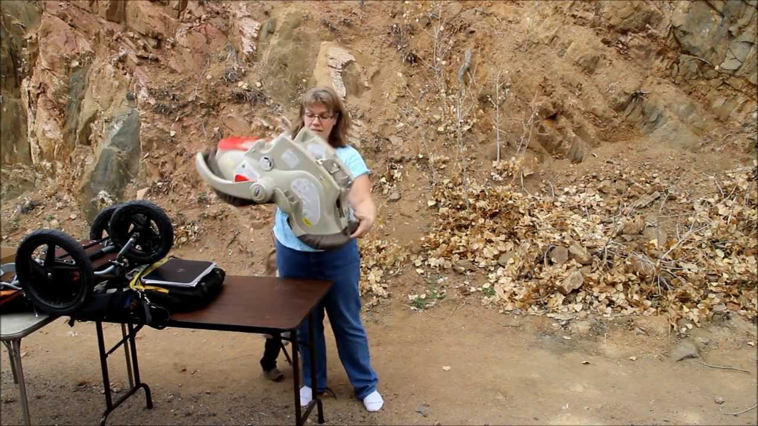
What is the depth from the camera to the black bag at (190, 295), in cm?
250.0
